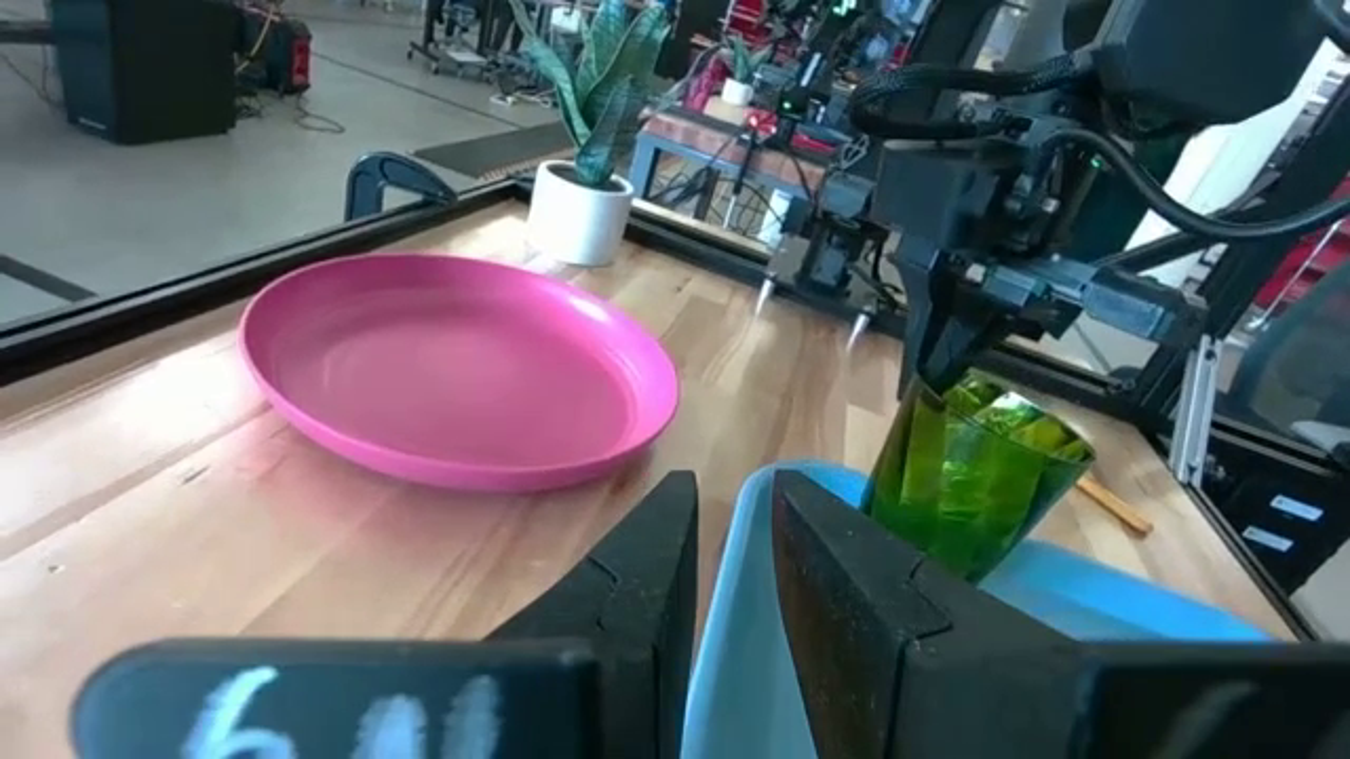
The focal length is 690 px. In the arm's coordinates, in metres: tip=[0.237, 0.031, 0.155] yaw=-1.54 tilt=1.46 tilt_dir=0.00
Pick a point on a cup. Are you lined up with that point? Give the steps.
Cup: at (981, 462)
Going straight down, the gripper lands: below the image
Offset right in the image ≈ 0.149 m
Offset up in the image ≈ 0.169 m
Image right, in the arm's axes = (cos(yaw), sin(yaw)) = (cos(-1.54), sin(-1.54)) = (0.031, -1.000)
Image up, in the arm's axes = (-sin(yaw), cos(yaw)) = (1.000, 0.031)
Move = offset right × image right + offset up × image up = 0.149 × (0.031, -1.000) + 0.169 × (1.000, 0.031) = (0.174, -0.144) m
New position = tip + move = (0.237, 0.031) + (0.174, -0.144) = (0.411, -0.113) m
Distance to move = √(0.174² + (-0.144)²) = 0.226 m
Lined up (within 0.02 m)? 0.226 ≥ 0.02, so no
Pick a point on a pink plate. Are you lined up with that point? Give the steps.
Pink plate: at (456, 370)
Going straight down, the gripper lands: below the image
Offset right in the image ≈ -0.115 m
Offset up in the image ≈ 0.302 m
Image right, in the arm's axes = (cos(yaw), sin(yaw)) = (cos(-1.54), sin(-1.54)) = (0.031, -1.000)
Image up, in the arm's axes = (-sin(yaw), cos(yaw)) = (1.000, 0.031)
Move = offset right × image right + offset up × image up = -0.115 × (0.031, -1.000) + 0.302 × (1.000, 0.031) = (0.298, 0.124) m
New position = tip + move = (0.237, 0.031) + (0.298, 0.124) = (0.535, 0.155) m
Distance to move = √(0.298² + 0.124²) = 0.323 m
Lined up (within 0.02 m)? 0.323 ≥ 0.02, so no
